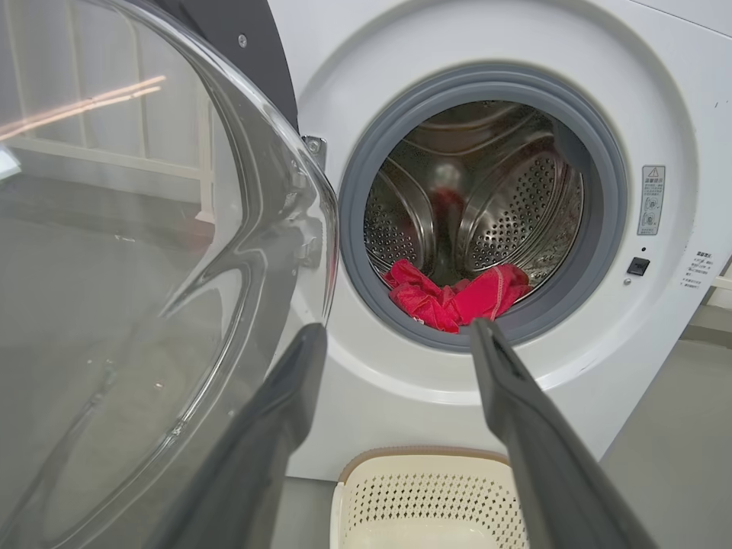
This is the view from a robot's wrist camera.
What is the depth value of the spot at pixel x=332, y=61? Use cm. 32.1 centimeters, roughly.
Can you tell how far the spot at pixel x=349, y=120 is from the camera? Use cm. Close to 35.4 centimeters.
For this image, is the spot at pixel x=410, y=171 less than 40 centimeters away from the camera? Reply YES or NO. NO
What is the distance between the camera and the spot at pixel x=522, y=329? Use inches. 17.6 inches from the camera.
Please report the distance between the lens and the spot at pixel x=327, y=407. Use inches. Somewhere near 19.6 inches.
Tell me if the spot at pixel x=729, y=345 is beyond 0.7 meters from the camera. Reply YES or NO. YES
